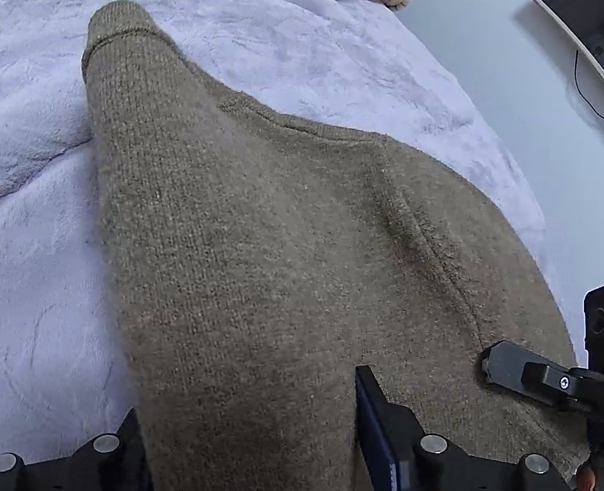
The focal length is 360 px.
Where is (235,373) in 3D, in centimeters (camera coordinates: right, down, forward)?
(-1.5, 2.9, 7.9)

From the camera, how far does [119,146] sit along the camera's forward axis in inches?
3.67

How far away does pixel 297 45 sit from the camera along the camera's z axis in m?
0.260

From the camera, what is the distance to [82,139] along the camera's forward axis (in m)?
0.142

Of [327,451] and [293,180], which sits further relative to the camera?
[293,180]

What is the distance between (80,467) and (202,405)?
0.108 ft

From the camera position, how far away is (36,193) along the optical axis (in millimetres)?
121

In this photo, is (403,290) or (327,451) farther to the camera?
(403,290)

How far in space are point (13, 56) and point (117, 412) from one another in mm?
189

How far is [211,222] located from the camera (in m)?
0.092

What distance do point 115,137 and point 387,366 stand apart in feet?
0.427

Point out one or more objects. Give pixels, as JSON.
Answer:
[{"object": "olive-brown knit sweater", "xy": [267, 261]}]

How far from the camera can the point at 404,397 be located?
136 millimetres

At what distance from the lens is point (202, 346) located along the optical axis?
0.258 ft

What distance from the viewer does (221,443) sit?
0.072 metres

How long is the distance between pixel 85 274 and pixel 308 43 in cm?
24.8

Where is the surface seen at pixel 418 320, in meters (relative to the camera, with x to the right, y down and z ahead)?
(0.055, 0.034, 0.159)
